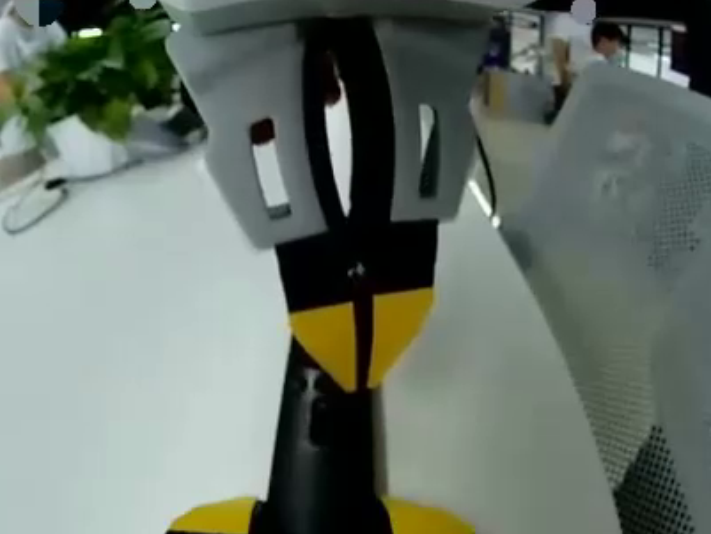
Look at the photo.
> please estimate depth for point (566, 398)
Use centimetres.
15.1 centimetres
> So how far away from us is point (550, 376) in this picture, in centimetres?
16.2 centimetres
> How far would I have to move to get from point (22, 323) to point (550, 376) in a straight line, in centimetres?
36.9 centimetres
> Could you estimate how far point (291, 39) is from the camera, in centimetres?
7.9 centimetres
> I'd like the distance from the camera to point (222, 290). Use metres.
0.233 metres
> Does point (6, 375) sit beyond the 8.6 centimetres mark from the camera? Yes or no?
yes
